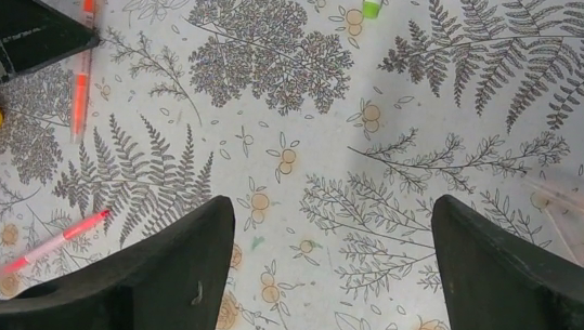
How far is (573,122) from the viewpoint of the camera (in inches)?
9.06

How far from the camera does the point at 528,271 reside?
0.270 feet

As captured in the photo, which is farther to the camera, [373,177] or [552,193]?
[373,177]

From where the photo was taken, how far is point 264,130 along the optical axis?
31.0 cm

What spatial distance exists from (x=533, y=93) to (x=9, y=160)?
41.3cm

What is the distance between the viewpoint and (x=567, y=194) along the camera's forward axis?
232mm

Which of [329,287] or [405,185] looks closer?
[405,185]

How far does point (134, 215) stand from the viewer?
36.1 cm

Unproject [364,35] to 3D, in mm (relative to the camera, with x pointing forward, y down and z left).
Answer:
(279, -79, -44)

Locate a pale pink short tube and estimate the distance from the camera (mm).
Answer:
(561, 196), 232 mm

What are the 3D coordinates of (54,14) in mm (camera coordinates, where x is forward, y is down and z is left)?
(337, -105, 164)

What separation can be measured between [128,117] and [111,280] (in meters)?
0.296

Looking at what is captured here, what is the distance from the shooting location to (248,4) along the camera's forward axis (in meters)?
0.313

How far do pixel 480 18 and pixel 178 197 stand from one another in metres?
0.232

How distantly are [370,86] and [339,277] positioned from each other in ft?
0.391

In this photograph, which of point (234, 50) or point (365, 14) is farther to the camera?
point (234, 50)

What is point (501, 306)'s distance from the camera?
85 millimetres

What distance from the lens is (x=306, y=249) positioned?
300 mm
